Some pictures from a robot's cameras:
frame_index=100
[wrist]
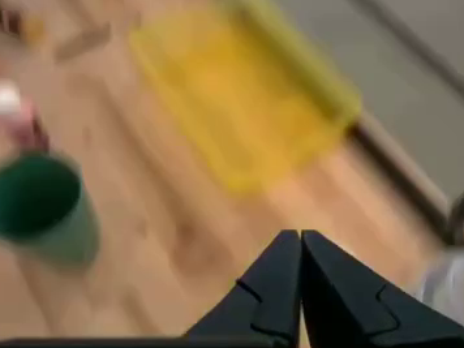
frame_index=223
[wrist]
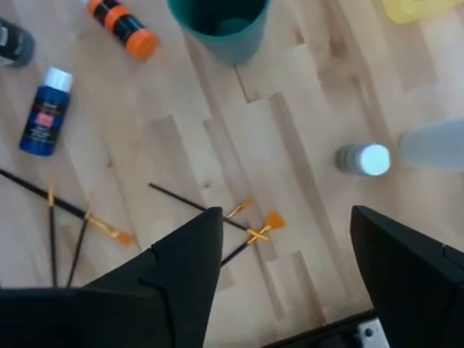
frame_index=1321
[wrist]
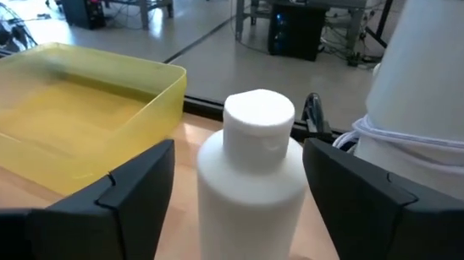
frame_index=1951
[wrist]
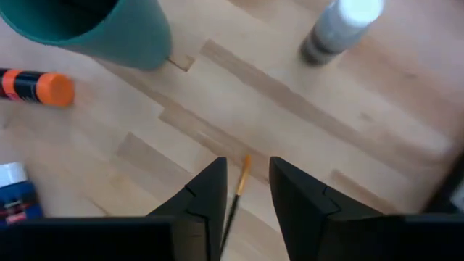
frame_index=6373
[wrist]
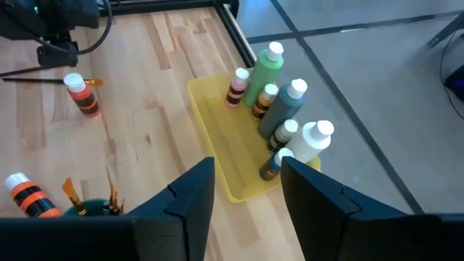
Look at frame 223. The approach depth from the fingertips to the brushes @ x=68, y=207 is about 24.2 cm.
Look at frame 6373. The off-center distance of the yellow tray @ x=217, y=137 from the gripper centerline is 4.0 cm to the left.
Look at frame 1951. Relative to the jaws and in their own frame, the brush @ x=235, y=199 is 0.5 cm to the left, 10.3 cm down and 11.2 cm forward.
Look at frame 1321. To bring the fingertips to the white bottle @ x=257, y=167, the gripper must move 0.4 cm to the right, 0.3 cm down and 0.7 cm back.
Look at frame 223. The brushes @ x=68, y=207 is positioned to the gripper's left.
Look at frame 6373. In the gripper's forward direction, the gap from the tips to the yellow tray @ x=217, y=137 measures 36.1 cm.
